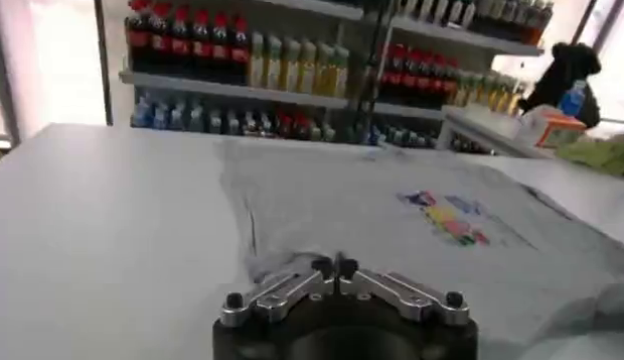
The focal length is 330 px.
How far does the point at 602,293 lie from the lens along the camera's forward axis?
1.224 feet

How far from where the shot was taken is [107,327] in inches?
9.58

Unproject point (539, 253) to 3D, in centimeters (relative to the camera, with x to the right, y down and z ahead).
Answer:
(31.0, 10.0, 44.6)

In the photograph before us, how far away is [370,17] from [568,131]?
79.8 cm

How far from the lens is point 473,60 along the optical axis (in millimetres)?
1902

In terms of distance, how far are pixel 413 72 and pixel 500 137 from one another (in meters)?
0.546

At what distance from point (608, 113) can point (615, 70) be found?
14.35 inches

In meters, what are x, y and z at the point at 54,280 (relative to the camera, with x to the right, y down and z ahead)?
(-0.212, 0.083, 0.272)

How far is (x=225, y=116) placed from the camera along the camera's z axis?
147.3 cm

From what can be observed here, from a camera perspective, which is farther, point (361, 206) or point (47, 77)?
point (47, 77)

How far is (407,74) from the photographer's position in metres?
1.501

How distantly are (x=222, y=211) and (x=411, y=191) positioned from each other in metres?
0.313

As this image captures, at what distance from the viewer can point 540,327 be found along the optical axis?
1.024 ft

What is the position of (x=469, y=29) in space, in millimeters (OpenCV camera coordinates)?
(738, -703, 1546)

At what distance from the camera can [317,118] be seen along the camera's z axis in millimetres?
1640

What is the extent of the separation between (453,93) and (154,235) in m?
1.587

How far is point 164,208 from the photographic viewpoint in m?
0.392

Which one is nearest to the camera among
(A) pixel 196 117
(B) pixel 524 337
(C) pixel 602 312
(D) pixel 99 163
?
(B) pixel 524 337

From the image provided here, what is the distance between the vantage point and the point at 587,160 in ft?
3.086

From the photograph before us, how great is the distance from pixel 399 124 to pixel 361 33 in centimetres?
56.5

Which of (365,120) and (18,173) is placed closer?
(18,173)

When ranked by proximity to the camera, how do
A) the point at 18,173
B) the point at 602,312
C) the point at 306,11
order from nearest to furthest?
1. the point at 602,312
2. the point at 18,173
3. the point at 306,11

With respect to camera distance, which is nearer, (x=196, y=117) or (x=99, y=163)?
(x=99, y=163)
